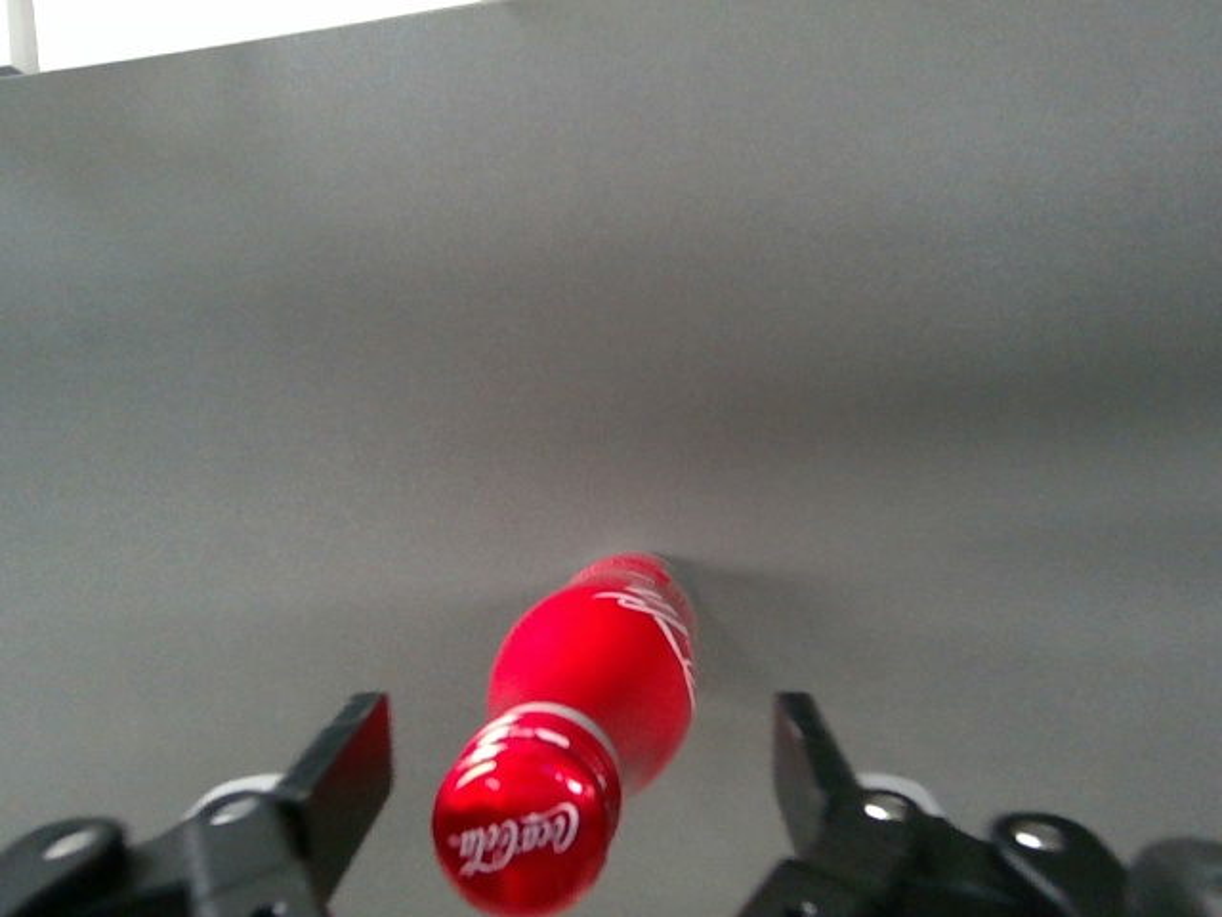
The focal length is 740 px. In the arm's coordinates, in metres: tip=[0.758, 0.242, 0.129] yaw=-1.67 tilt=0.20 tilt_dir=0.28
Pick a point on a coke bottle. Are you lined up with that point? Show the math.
Coke bottle: at (589, 694)
Where the gripper would land: (573, 712)
Gap right in the picture ≈ 0.006 m
Gap up in the picture ≈ 0.009 m
Picture right, in the arm's axes = (cos(yaw), sin(yaw)) = (cos(-1.67), sin(-1.67)) = (-0.099, -0.995)
Picture up, in the arm's axes = (-sin(yaw), cos(yaw)) = (0.995, -0.099)
Move = gap right · picture right + gap up · picture up = 0.006 · (-0.099, -0.995) + 0.009 · (0.995, -0.099) = (0.008, -0.007) m
Goal = tip + move = (0.758, 0.242) + (0.008, -0.007) = (0.766, 0.235) m
Length of the move = √(0.008² + (-0.007)²) = 0.011 m
Lined up (within 0.02 m)? 0.011 < 0.02, so yes
